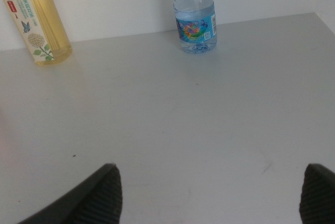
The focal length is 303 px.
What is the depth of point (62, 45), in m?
0.561
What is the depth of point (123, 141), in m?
0.356
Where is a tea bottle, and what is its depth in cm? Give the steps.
Pixel: (35, 25)
Endpoints: (18, 28), (57, 12)
Size in pixels = √((57 - 18)² + (28 - 12)²) = 42 px
Physical size ≈ 7.1 cm
Distance = focal length × physical size / size in pixels = 303 × 7.1 / 42 = 51.2 cm
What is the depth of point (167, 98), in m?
0.418
